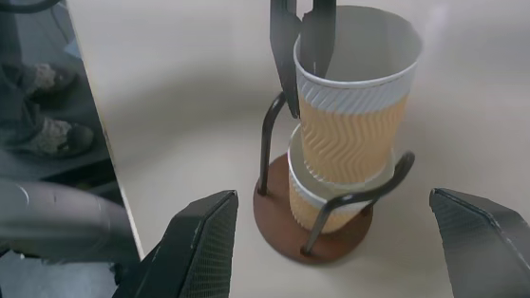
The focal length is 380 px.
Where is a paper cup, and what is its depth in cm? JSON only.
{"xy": [353, 107], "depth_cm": 17.8}
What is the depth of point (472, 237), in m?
0.08
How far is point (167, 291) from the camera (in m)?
0.06
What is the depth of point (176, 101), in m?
0.37
